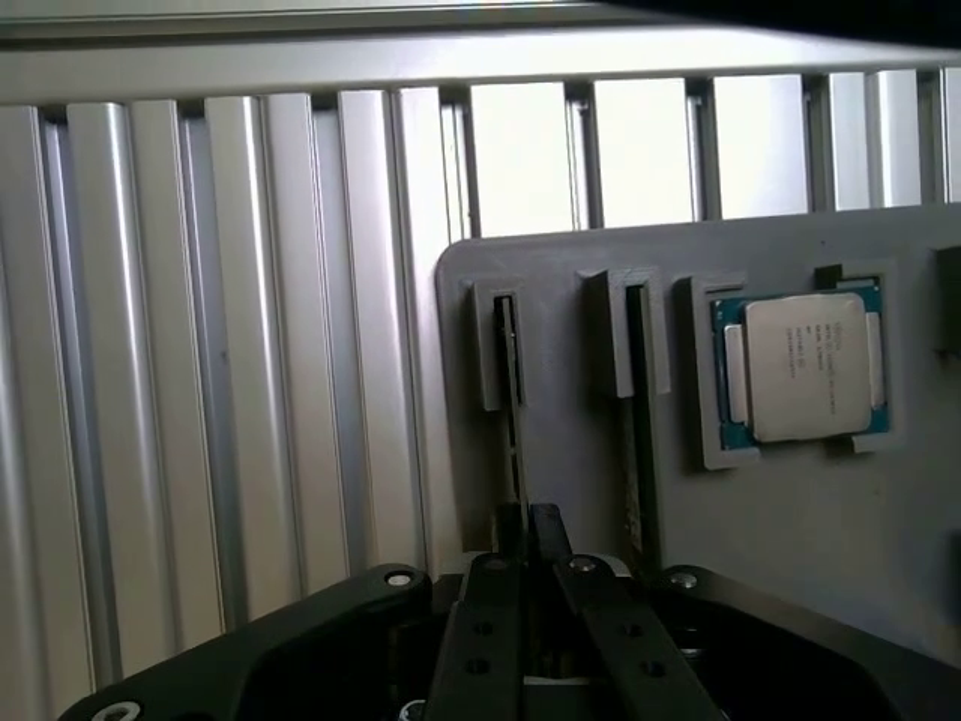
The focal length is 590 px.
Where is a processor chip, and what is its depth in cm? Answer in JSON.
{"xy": [808, 352], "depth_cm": 16.9}
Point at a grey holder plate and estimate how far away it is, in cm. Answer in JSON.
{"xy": [846, 529], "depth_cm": 18.7}
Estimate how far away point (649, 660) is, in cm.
7.9
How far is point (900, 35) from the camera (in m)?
0.194
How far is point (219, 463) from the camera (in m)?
0.181
